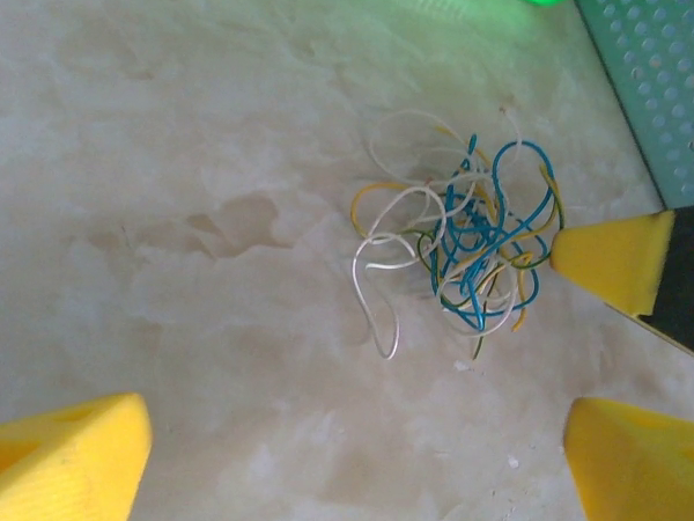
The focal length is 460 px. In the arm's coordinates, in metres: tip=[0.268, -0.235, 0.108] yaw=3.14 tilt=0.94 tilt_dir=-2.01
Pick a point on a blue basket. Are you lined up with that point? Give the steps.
Blue basket: at (673, 75)
Going straight down, the gripper lands at: (230, 420)
Error right in the picture: about 0.300 m
Error up in the picture: about 0.250 m
Picture right, in the arm's axes = (cos(yaw), sin(yaw)) = (cos(3.14), sin(3.14)) = (-1.000, 0.002)
Picture up, in the arm's axes = (-sin(yaw), cos(yaw)) = (-0.002, -1.000)
Move = error right * picture right + error up * picture up = 0.300 * (-1.000, 0.002) + 0.250 * (-0.002, -1.000) = (-0.300, -0.249) m
Target = tip + move = (0.268, -0.235) + (-0.300, -0.249) = (-0.032, -0.484) m
Length of the move = sqrt((-0.300)^2 + (-0.249)^2) = 0.390 m
Lined up (within 0.02 m)? 0.390 >= 0.02, so no
